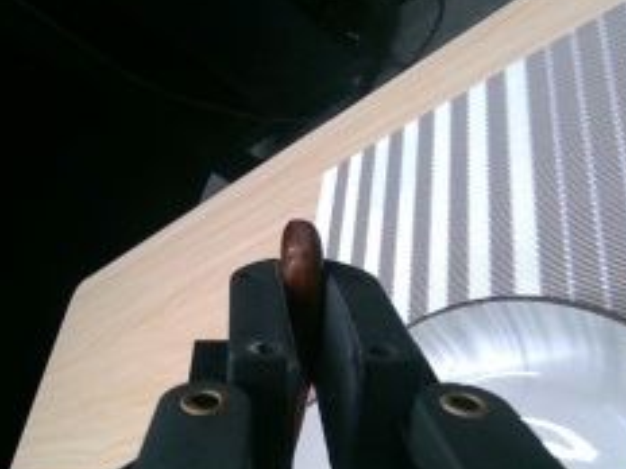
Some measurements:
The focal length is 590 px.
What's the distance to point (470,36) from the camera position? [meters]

0.375m

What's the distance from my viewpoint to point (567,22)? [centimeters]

31.9cm

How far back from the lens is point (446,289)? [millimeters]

291mm

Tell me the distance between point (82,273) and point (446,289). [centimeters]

125.4cm

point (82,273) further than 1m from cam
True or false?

True

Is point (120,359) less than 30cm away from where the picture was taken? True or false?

False

